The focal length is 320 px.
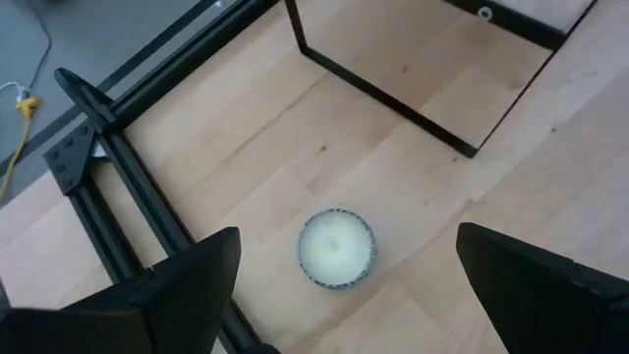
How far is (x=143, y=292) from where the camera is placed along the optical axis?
2.49 inches

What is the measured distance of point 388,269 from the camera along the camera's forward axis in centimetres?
26.6

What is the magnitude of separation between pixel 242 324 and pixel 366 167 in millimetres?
172

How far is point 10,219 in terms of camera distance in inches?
13.70

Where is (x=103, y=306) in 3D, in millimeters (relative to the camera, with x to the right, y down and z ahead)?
(-39, 23, 58)

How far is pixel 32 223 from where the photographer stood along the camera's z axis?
0.339 meters

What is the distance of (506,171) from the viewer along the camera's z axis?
26.8 centimetres

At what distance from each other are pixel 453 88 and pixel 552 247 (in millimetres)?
157

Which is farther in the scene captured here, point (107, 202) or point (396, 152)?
point (107, 202)

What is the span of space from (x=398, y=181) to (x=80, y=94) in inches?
12.96

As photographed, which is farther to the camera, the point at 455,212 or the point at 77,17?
the point at 77,17

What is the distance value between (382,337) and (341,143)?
6.74 inches

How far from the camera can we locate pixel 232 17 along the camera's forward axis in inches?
13.88

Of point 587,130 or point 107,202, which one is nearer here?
point 587,130

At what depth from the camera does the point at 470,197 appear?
268mm

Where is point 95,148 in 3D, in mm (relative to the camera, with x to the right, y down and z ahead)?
(-231, -32, 328)

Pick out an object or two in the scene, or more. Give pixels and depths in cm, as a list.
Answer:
- small candle bowl (336, 249): 25.1 cm

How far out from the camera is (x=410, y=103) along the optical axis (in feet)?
0.983
